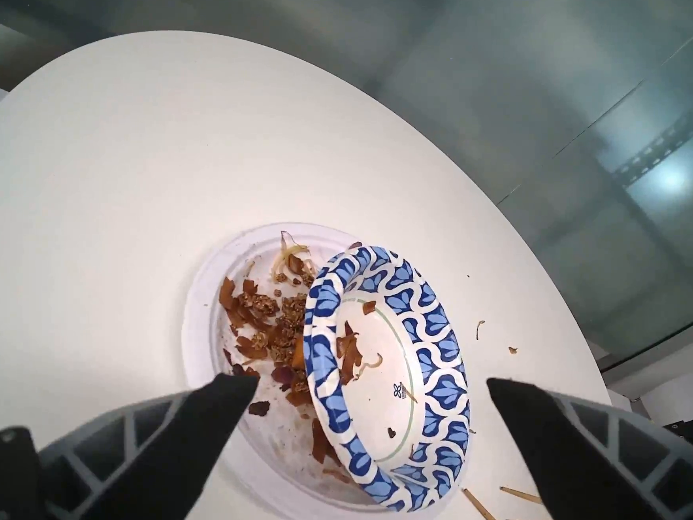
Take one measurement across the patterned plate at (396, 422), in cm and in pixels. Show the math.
Actual span ≈ 16.9 cm
Edges: (355, 248), (419, 509)
Span in pixels = √((419 − 355)² + (509 − 248)²) = 269 px
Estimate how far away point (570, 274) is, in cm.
132.4
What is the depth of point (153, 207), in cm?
28.0
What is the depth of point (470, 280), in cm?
55.2
